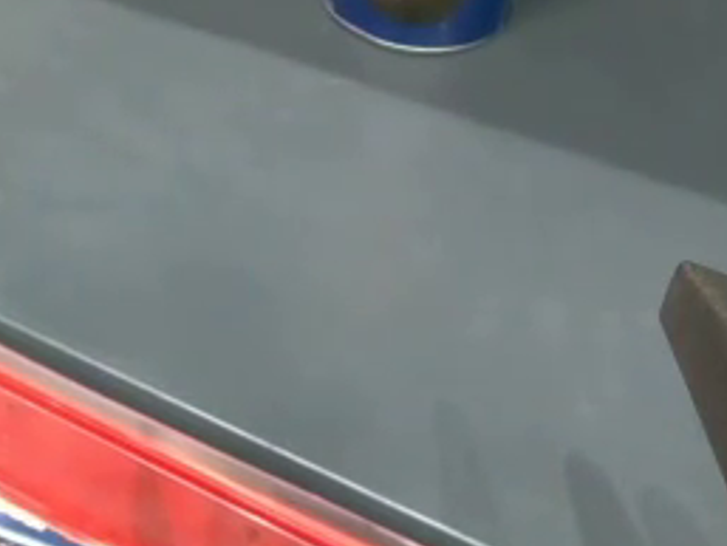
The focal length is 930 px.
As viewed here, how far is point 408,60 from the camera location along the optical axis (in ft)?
1.06

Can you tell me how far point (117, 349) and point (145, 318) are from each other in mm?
12

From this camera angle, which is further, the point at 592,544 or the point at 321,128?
the point at 321,128

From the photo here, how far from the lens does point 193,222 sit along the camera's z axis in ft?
0.88

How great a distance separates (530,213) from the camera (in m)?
0.28

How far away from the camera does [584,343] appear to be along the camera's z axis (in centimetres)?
25.7

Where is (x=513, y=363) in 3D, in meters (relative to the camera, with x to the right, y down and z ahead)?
(0.039, 0.024, 0.250)

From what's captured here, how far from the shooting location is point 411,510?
219mm

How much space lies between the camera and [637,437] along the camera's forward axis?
0.24m

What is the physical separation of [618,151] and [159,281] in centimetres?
15.2

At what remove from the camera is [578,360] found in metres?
0.25

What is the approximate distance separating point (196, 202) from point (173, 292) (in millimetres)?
34

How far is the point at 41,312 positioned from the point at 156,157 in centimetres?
6.6

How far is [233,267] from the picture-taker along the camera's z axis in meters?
0.26

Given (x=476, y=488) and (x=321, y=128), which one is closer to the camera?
(x=476, y=488)

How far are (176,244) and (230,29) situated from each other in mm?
100

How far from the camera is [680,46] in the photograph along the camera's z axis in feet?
1.14

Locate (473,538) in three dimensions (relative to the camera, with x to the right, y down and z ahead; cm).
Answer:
(2.5, 6.2, 21.7)

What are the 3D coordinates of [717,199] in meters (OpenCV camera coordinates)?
(0.106, -0.022, 0.298)

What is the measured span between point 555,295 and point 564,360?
0.02m
